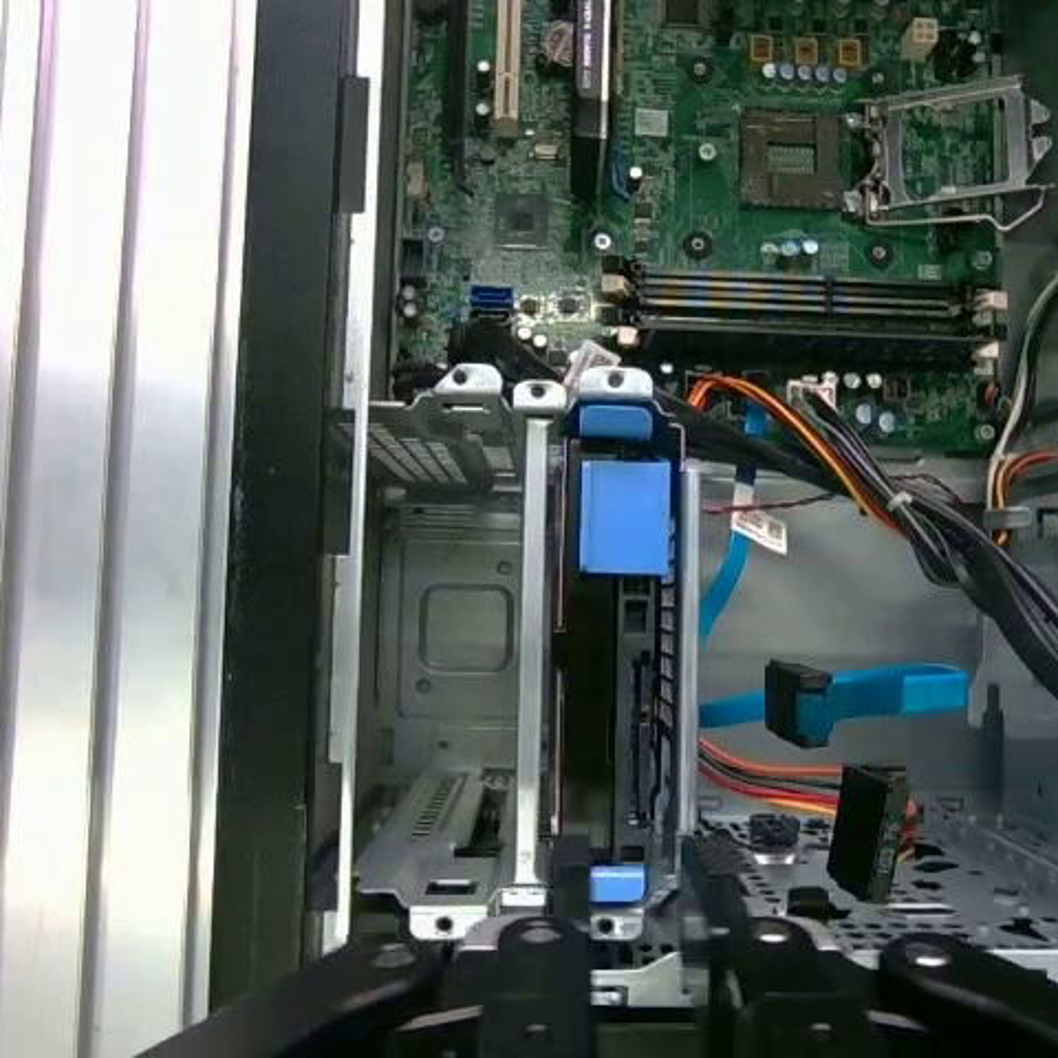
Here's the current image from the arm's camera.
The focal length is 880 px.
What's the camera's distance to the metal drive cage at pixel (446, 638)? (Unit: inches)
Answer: Somewhere near 13.9 inches.
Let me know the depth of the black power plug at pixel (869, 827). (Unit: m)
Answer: I'd estimate 0.179 meters.
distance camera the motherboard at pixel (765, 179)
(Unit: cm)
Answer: 35.5 centimeters or so.
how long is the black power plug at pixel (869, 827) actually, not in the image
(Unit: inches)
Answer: It's 1.0 inches long.
